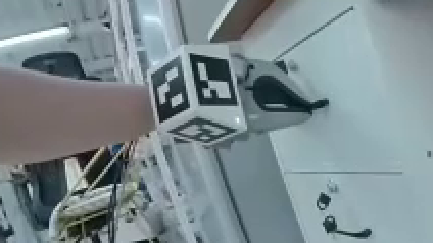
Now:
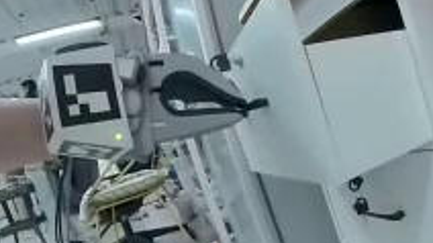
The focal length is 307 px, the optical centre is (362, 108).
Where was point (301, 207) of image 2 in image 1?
[271, 223]
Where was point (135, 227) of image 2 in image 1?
[105, 242]
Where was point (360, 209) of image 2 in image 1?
[329, 226]
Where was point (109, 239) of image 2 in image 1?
out of view
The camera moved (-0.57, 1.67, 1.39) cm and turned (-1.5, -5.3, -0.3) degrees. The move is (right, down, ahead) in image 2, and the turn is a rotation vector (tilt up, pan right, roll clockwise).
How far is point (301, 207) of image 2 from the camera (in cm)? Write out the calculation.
Match in image 1: (271, 223)
Lens distortion: too large to triangulate
Estimated depth ≈ 90.9 cm
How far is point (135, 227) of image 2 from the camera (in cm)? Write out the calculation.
Match in image 1: (105, 242)
Lens distortion: too large to triangulate
Estimated depth ≈ 159.2 cm
